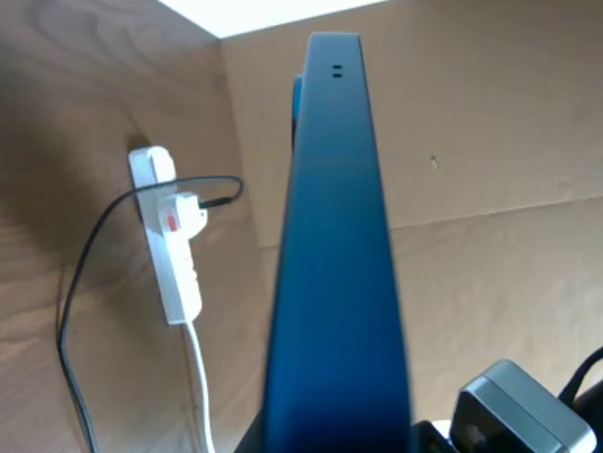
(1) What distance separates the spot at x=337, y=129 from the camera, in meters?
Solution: 0.097 meters, roughly.
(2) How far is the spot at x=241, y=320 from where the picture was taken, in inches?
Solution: Somewhere near 33.2 inches.
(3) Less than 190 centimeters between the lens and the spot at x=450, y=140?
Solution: Yes
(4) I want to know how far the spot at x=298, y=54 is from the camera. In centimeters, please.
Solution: Somewhere near 93.7 centimeters.
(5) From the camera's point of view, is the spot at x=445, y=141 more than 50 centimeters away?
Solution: Yes
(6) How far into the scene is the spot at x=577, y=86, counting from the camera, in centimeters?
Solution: Roughly 83.2 centimeters from the viewpoint.
